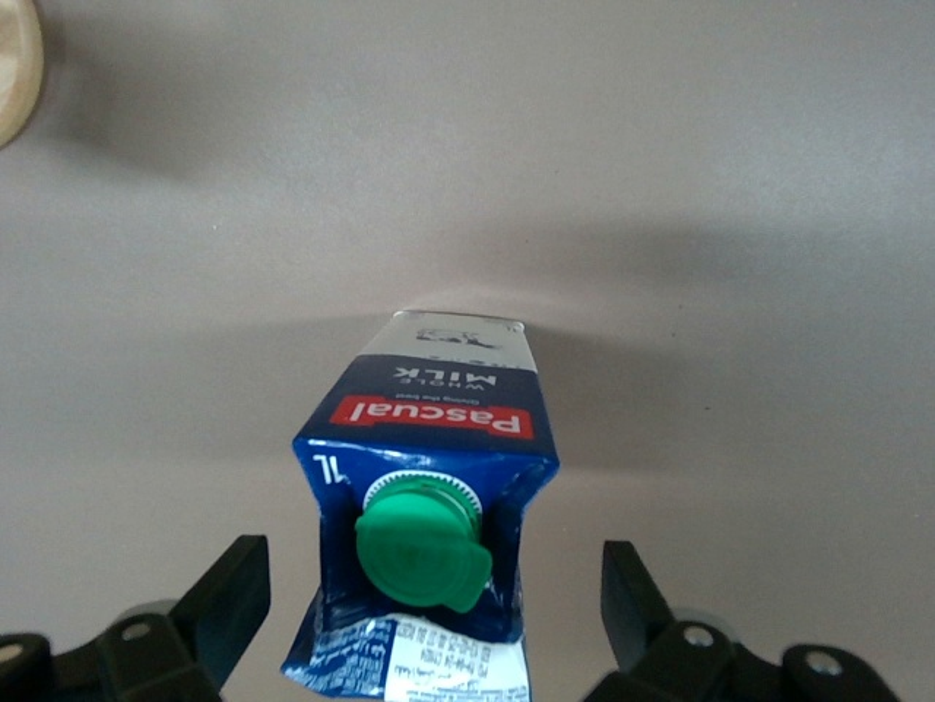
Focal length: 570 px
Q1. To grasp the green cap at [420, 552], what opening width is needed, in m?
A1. Approximately 0.032 m

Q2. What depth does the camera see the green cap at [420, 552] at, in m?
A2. Approximately 0.140 m

